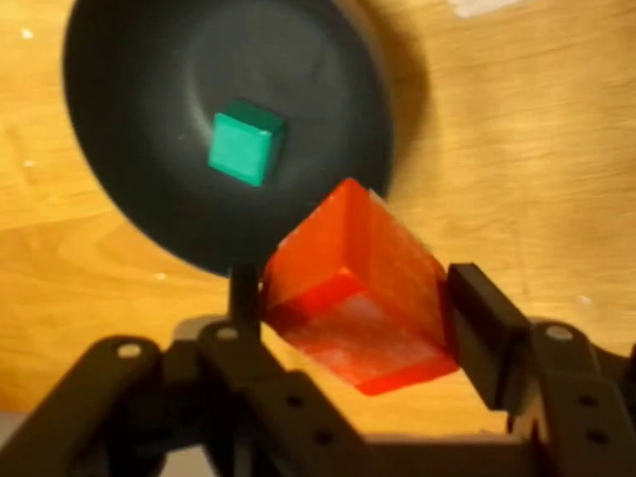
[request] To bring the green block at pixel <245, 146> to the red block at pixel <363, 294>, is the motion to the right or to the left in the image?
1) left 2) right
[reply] 2) right
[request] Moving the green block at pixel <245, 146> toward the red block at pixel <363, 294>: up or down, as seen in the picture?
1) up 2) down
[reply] 2) down
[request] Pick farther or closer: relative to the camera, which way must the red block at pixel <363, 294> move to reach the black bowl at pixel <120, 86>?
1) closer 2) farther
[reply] 2) farther
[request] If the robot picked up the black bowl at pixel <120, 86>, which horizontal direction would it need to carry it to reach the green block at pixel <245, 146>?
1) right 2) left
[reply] 1) right
